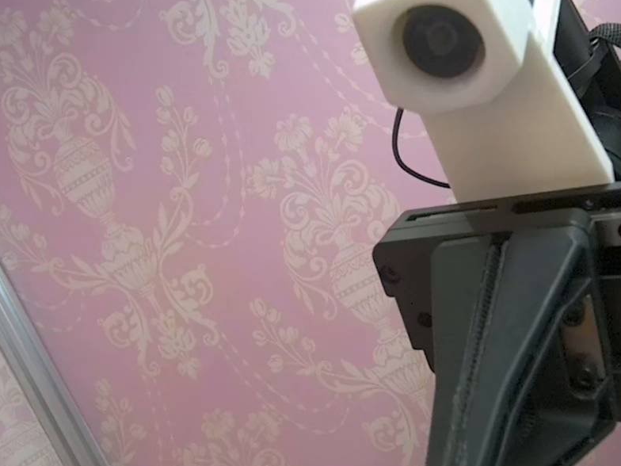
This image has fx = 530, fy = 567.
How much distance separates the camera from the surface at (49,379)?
0.827m
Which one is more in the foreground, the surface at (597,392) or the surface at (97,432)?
The surface at (597,392)
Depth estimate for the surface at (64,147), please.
0.796m
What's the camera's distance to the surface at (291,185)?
0.705m
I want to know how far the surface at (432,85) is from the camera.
0.136m
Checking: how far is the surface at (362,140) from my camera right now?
0.668m
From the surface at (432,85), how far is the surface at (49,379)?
0.821m
